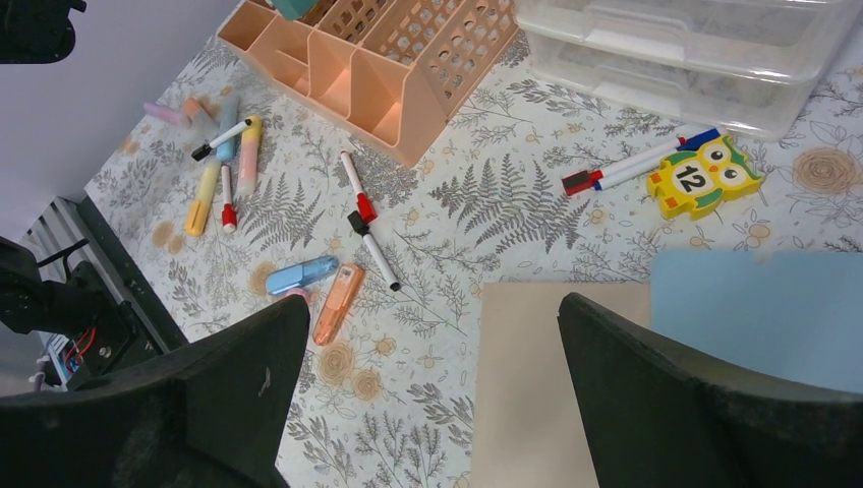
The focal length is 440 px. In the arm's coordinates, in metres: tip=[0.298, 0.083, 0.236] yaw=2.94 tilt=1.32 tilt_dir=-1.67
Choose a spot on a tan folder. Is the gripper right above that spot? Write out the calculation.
Tan folder: at (539, 386)
Spot straight below the gripper: (545, 383)
Error right in the picture ≈ -0.004 m
Error up in the picture ≈ -0.003 m
Picture right, in the arm's axes = (cos(yaw), sin(yaw)) = (cos(2.94), sin(2.94)) = (-0.980, 0.200)
Picture up, in the arm's axes = (-sin(yaw), cos(yaw)) = (-0.200, -0.980)
Move = error right × picture right + error up × picture up = -0.004 × (-0.980, 0.200) + (-0.003) × (-0.200, -0.980) = (0.005, 0.002) m
Goal = tip + move = (0.298, 0.083) + (0.005, 0.002) = (0.303, 0.085) m
Length of the move = √(0.005² + 0.002²) = 0.005 m
Lined up (within 0.02 m)? 0.005 < 0.02, so yes
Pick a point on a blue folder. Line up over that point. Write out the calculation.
Blue folder: at (754, 306)
Spot straight below the gripper: (545, 383)
Error right in the picture ≈ 0.150 m
Error up in the picture ≈ 0.045 m
Picture right, in the arm's axes = (cos(yaw), sin(yaw)) = (cos(2.94), sin(2.94)) = (-0.980, 0.200)
Picture up, in the arm's axes = (-sin(yaw), cos(yaw)) = (-0.200, -0.980)
Move = error right × picture right + error up × picture up = 0.150 × (-0.980, 0.200) + 0.045 × (-0.200, -0.980) = (-0.156, -0.014) m
Goal = tip + move = (0.298, 0.083) + (-0.156, -0.014) = (0.142, 0.069) m
Length of the move = √((-0.156)² + (-0.014)²) = 0.157 m
Lined up already (within 0.02 m)? 0.157 ≥ 0.02, so no
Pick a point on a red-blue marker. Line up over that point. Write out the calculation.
Red-blue marker: at (631, 168)
Spot straight below the gripper: (545, 383)
Error right in the picture ≈ 0.090 m
Error up in the picture ≈ 0.174 m
Picture right, in the arm's axes = (cos(yaw), sin(yaw)) = (cos(2.94), sin(2.94)) = (-0.980, 0.200)
Picture up, in the arm's axes = (-sin(yaw), cos(yaw)) = (-0.200, -0.980)
Move = error right × picture right + error up × picture up = 0.090 × (-0.980, 0.200) + 0.174 × (-0.200, -0.980) = (-0.123, -0.153) m
Goal = tip + move = (0.298, 0.083) + (-0.123, -0.153) = (0.175, -0.070) m
Length of the move = √((-0.123)² + (-0.153)²) = 0.196 m
Lined up already (within 0.02 m)? 0.196 ≥ 0.02, so no
